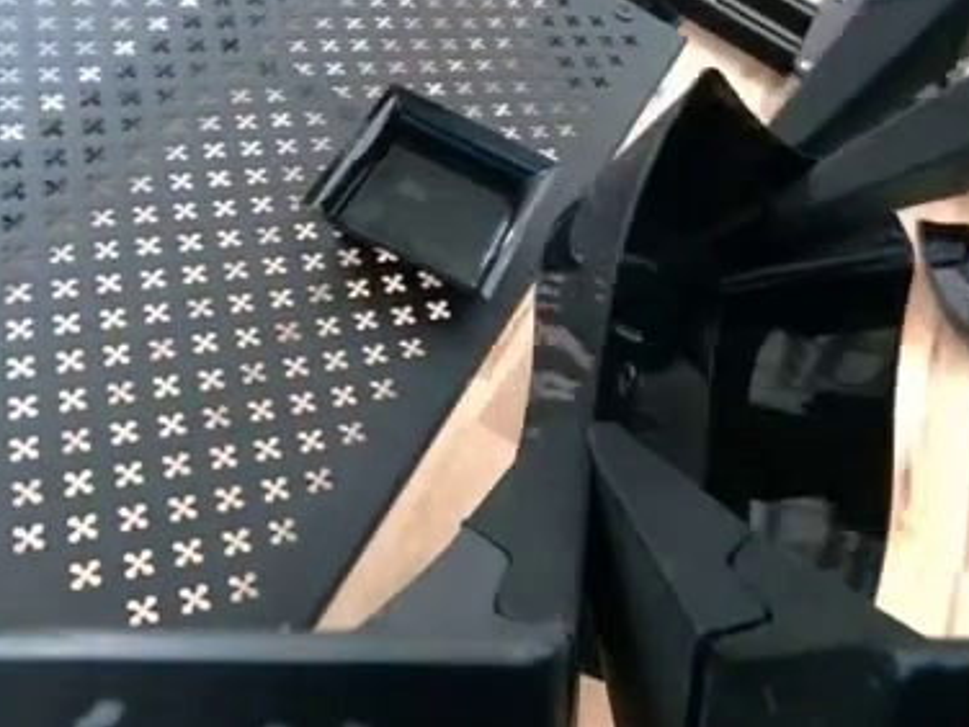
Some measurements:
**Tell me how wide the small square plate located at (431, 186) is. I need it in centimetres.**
5.7 cm

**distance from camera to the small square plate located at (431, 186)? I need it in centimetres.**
26.7 cm

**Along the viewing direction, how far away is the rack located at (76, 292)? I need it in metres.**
0.223 m

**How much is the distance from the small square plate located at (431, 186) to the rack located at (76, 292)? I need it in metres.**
0.107 m

